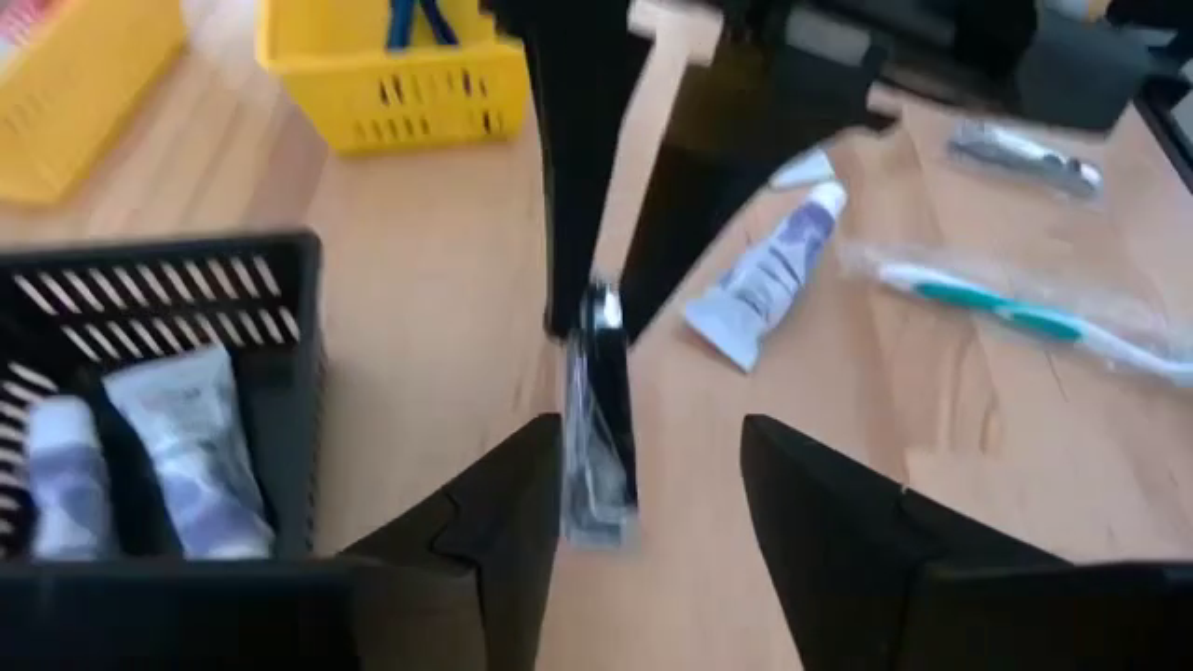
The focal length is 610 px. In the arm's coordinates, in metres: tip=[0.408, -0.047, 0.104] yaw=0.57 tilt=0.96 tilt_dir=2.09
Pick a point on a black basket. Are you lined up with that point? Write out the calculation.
Black basket: pixel (114, 306)
Where the gripper would land if it went straight down: (607, 586)
Gap right in the picture ≈ -0.166 m
Gap up in the picture ≈ 0.074 m
Picture right, in the arm's axes = (cos(yaw), sin(yaw)) = (cos(0.57), sin(0.57)) = (0.842, 0.540)
Picture up, in the arm's axes = (-sin(yaw), cos(yaw)) = (-0.540, 0.842)
Move = gap right × picture right + gap up × picture up = -0.166 × (0.842, 0.540) + 0.074 × (-0.540, 0.842) = (-0.180, -0.027) m
Goal = tip + move = (0.408, -0.047) + (-0.180, -0.027) = (0.228, -0.074) m
Distance to move = √((-0.180)² + (-0.027)²) = 0.182 m
Lined up (within 0.02 m)? 0.182 ≥ 0.02, so no
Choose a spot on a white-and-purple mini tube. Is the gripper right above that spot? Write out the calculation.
White-and-purple mini tube: pixel (739, 310)
Where the gripper would land if it went straight down: (607, 586)
Gap right in the picture ≈ 0.051 m
Gap up in the picture ≈ 0.102 m
Picture right, in the arm's axes = (cos(yaw), sin(yaw)) = (cos(0.57), sin(0.57)) = (0.842, 0.540)
Picture up, in the arm's axes = (-sin(yaw), cos(yaw)) = (-0.540, 0.842)
Move = gap right × picture right + gap up × picture up = 0.051 × (0.842, 0.540) + 0.102 × (-0.540, 0.842) = (-0.012, 0.113) m
Goal = tip + move = (0.408, -0.047) + (-0.012, 0.113) = (0.396, 0.066) m
Distance to move = √((-0.012)² + 0.113²) = 0.114 m
Lined up (within 0.02 m)? 0.114 ≥ 0.02, so no
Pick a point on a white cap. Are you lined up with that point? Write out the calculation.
White cap: pixel (830, 196)
Where the gripper would land if it went straight down: (607, 586)
Gap right in the picture ≈ 0.098 m
Gap up in the picture ≈ 0.160 m
Picture right, in the arm's axes = (cos(yaw), sin(yaw)) = (cos(0.57), sin(0.57)) = (0.842, 0.540)
Picture up, in the arm's axes = (-sin(yaw), cos(yaw)) = (-0.540, 0.842)
Move = gap right × picture right + gap up × picture up = 0.098 × (0.842, 0.540) + 0.160 × (-0.540, 0.842) = (-0.004, 0.188) m
Goal = tip + move = (0.408, -0.047) + (-0.004, 0.188) = (0.404, 0.141) m
Distance to move = √((-0.004)² + 0.188²) = 0.188 m
Lined up (within 0.02 m)? 0.188 ≥ 0.02, so no
